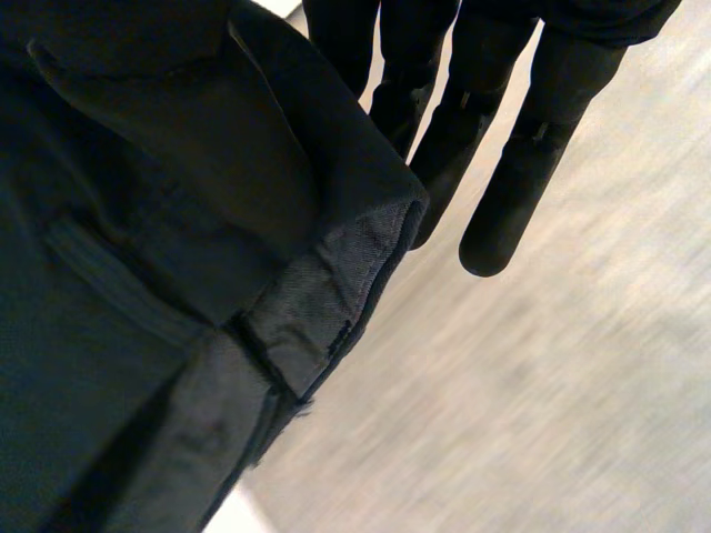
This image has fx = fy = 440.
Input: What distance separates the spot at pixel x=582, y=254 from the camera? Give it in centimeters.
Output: 59.2
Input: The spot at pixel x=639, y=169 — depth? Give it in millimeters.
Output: 608
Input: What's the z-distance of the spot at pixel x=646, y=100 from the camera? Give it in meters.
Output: 0.637
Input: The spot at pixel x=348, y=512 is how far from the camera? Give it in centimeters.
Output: 56.7
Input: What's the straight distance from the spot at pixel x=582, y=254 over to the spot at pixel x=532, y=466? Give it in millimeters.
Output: 283
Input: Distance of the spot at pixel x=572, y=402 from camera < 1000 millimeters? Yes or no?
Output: yes
